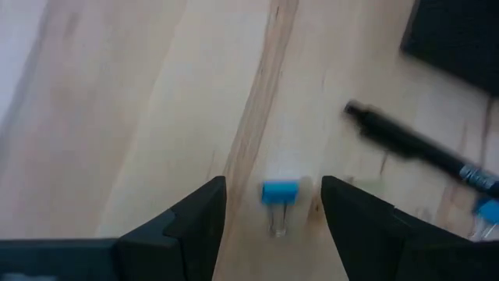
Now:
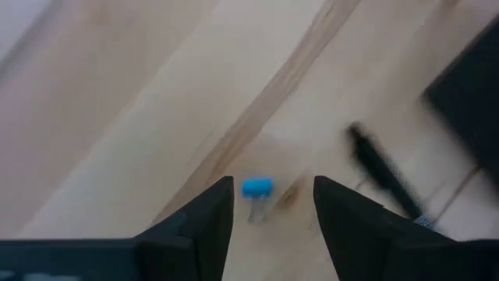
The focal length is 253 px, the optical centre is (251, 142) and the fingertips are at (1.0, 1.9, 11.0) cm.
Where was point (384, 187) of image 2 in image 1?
[410, 155]
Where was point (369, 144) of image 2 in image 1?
[375, 116]
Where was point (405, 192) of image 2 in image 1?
[435, 150]
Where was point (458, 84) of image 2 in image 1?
[425, 30]
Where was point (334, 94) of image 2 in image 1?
[317, 82]
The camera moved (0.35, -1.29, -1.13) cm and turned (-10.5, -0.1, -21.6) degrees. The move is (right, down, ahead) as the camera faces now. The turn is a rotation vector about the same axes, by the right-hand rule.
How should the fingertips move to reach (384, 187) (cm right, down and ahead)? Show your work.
In image 1: (410, 155)
Lens distortion: small
With the camera's turn undone = (410, 155) rotated by (10.5, 0.1, 21.6) degrees = (401, 167)
Parallax in y = 167 - 187 = -20 px
Pixels from centre = 167 - 142 = 25 px
Depth = (focal length · move down - pixels from centre · move ahead) / parallax = (253 · (-1.29) - 25 · (-1.13)) / (-20) = (-326.37 - (-28.25)) / (-20) = -298.12 / (-20) = 14.9 cm
Right of the camera = (x - centre x) · depth / focal length = (384 - 251) · 14.9 / 253 = 7.8 cm
Down from the camera = (y - centre y) · depth / focal length = (187 - 142) · 14.9 / 253 = 2.7 cm
From the fingertips = (right, down, depth) - fingertips = (7.8, 2.7, 14.9) - (1.0, 1.9, 11.0) = (6.8, 0.8, 3.9) cm
Between the fingers? no
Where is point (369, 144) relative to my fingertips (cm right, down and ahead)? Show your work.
In image 1: (375, 116)
Lens distortion: small
With the camera's turn undone = (375, 116) rotated by (10.5, 0.1, 21.6) degrees = (387, 118)
Parallax in y = 118 - 144 = -26 px
Pixels from centre = 118 - 142 = -24 px
Depth = (focal length · move down - pixels from centre · move ahead) / parallax = (253 · (-1.29) - (-24) · (-1.13)) / (-26) = (-326.37 - 27.12) / (-26) = -353.49 / (-26) = 13.6 cm
Right of the camera = (x - centre x) · depth / focal length = (369 - 251) · 13.6 / 253 = 6.3 cm
Down from the camera = (y - centre y) · depth / focal length = (144 - 142) · 13.6 / 253 = 0.1 cm
From the fingertips = (right, down, depth) - fingertips = (6.3, 0.1, 13.6) - (1.0, 1.9, 11.0) = (5.3, -1.8, 2.6) cm
Between the fingers? no
